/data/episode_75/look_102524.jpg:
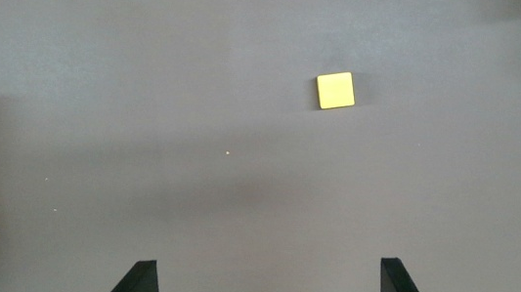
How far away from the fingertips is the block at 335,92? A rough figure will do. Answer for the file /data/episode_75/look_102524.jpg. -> roughly 428 mm
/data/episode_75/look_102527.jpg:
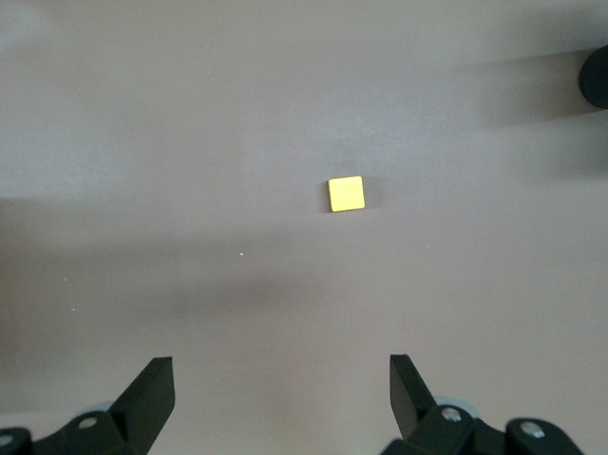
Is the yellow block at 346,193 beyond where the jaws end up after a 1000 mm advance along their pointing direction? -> no
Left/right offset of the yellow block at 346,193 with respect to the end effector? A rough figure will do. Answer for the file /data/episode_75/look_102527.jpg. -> 76 mm right
